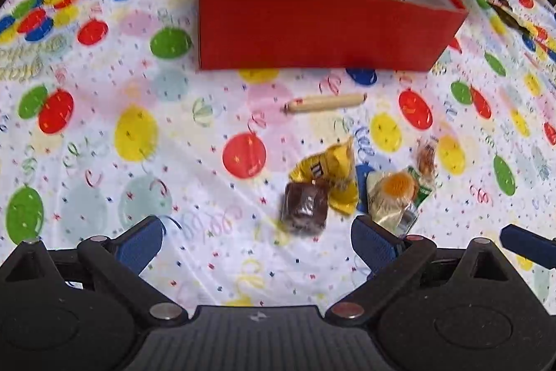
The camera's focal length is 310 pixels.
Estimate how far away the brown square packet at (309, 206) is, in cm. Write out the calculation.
Actual size ~ 3.4 cm
Edges: (282, 206), (328, 207)
Apparent size = sqrt((328 - 282)**2 + (207 - 206)**2) = 46 px
Distance from the camera = focal length * actual size / apparent size = 310 * 3.4 / 46 = 22.9 cm
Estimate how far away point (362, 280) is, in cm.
21.6
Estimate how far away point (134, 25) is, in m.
0.323
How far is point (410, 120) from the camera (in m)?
0.301
